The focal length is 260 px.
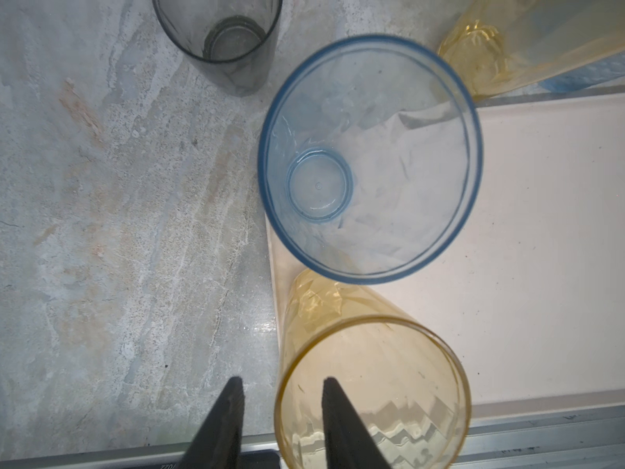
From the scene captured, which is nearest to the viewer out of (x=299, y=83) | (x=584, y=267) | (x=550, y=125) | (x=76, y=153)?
(x=299, y=83)

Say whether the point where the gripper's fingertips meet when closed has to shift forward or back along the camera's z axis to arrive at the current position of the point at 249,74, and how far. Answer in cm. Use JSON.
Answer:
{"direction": "forward", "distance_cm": 8.0}

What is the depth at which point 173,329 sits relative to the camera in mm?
237

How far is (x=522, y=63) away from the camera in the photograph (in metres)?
0.17

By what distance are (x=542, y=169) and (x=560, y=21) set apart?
15.4 centimetres

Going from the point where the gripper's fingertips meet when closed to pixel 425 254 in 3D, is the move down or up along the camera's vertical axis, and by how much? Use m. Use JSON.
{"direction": "up", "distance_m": 0.044}

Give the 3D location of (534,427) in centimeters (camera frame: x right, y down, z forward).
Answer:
(22.6, 18.5, 29.2)

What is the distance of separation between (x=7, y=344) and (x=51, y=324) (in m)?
0.05

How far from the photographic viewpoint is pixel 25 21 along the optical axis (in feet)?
0.64

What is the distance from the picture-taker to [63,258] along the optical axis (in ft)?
0.71

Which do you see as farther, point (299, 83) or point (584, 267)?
point (584, 267)

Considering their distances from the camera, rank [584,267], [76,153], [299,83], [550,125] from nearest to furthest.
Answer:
[299,83], [76,153], [550,125], [584,267]

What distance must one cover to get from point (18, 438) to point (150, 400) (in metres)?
0.14

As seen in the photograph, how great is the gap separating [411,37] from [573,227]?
0.22m

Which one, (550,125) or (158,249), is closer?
(158,249)

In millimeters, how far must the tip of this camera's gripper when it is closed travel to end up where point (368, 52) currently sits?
115

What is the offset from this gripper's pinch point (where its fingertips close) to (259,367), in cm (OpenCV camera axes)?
(-4.3, 7.0, 15.8)

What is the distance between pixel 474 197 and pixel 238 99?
7.66 inches

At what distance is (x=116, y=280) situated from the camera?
0.740 feet

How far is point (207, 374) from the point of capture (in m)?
0.25

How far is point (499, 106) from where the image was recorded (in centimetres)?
24.5

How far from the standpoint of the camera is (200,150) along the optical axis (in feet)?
0.73

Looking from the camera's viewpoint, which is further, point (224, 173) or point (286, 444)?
point (224, 173)

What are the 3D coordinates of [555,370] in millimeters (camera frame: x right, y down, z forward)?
(239, 127, 285)

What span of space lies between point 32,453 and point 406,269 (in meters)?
0.40

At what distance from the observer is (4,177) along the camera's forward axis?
20.4cm

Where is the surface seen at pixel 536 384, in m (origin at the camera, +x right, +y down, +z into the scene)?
(0.223, 0.141, 0.285)
